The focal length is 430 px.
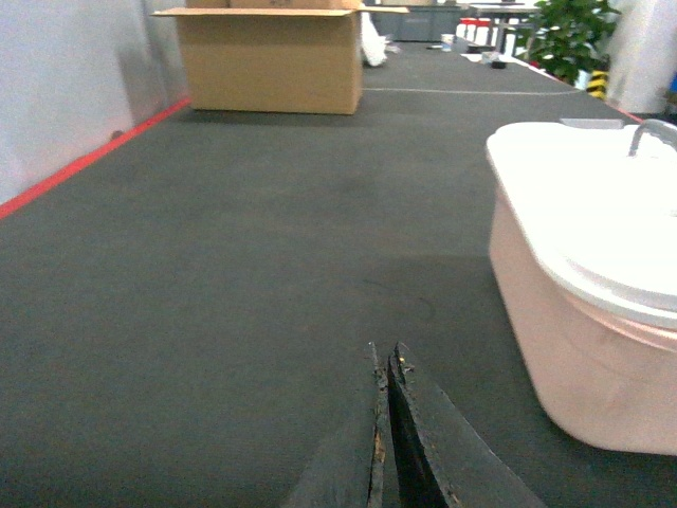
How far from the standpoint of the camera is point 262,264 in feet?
1.797

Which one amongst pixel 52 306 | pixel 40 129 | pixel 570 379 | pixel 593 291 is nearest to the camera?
pixel 593 291

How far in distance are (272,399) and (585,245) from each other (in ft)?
0.895

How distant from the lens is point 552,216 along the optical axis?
29.6cm

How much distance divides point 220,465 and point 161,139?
2.855ft

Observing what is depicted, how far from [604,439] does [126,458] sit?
0.368 meters

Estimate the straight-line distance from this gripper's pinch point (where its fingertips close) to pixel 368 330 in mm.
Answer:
344

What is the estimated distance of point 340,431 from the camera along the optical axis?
0.074 metres

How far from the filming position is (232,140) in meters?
0.989

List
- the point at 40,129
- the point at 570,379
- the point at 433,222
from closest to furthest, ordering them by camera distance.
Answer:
the point at 570,379 → the point at 433,222 → the point at 40,129

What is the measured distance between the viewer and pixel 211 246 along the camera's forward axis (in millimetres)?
590

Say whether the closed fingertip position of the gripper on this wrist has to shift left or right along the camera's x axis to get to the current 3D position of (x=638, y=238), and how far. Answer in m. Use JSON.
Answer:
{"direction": "right", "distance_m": 0.178}

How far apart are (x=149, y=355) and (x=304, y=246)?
24.6 centimetres

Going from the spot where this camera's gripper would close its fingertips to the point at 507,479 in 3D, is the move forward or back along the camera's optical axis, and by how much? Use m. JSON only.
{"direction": "back", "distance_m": 0.035}

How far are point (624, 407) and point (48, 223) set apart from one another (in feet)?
2.485

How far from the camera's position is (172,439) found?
34.6 centimetres

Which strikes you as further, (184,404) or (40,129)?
(40,129)

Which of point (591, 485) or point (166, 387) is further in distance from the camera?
point (166, 387)

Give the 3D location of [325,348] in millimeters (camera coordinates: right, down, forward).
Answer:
(-20, 86, 421)

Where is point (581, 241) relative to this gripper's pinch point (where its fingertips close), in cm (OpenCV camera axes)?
(14.0, -3.6, 16.5)

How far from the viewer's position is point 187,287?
50.7cm

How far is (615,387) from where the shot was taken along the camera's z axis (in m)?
0.272

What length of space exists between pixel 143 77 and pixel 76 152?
362 mm

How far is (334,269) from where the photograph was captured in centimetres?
53.6

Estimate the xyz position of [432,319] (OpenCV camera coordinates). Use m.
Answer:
(0.093, 0.061, 0.456)

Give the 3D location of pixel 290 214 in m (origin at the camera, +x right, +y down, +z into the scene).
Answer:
(-0.087, -0.076, 0.670)

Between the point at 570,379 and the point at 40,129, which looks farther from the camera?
the point at 40,129
